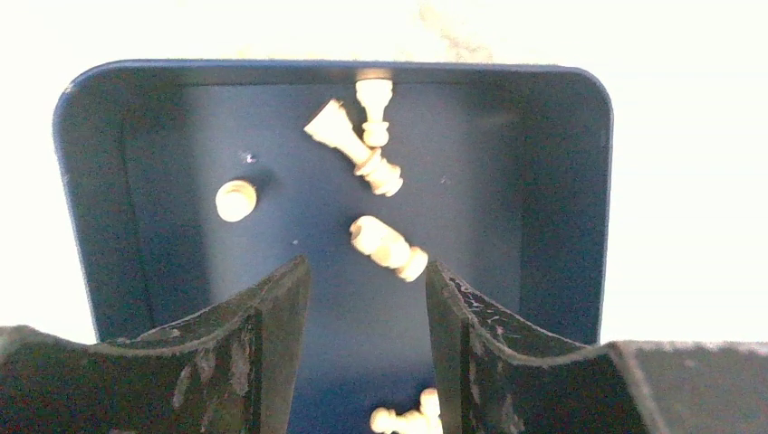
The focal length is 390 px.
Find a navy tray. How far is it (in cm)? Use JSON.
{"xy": [171, 127], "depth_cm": 15.6}
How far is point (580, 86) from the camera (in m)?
0.151
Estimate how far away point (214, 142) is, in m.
0.161
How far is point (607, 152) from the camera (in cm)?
15.2
